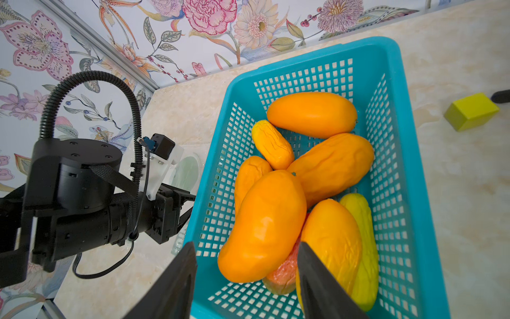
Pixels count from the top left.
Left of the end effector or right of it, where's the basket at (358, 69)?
Should be right.
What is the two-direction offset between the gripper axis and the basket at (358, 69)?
The gripper should go 16.7 centimetres to the right and 7.3 centimetres up.
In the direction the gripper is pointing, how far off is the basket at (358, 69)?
Approx. 23.8 centimetres.
